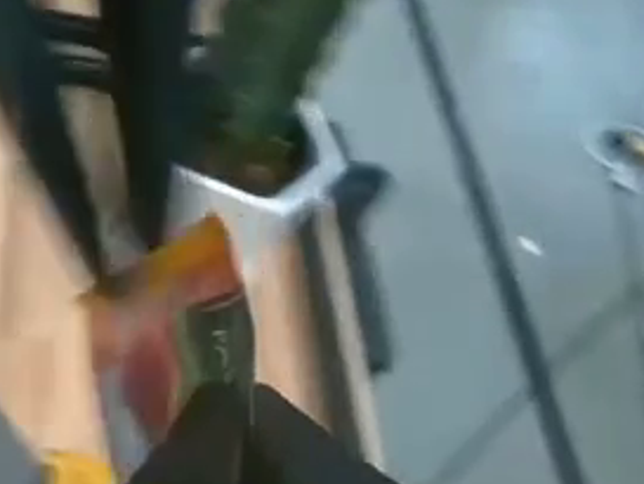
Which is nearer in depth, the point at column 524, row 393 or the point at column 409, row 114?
point at column 524, row 393
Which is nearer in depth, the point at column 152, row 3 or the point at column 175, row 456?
point at column 175, row 456
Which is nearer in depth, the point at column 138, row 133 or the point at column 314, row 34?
point at column 138, row 133
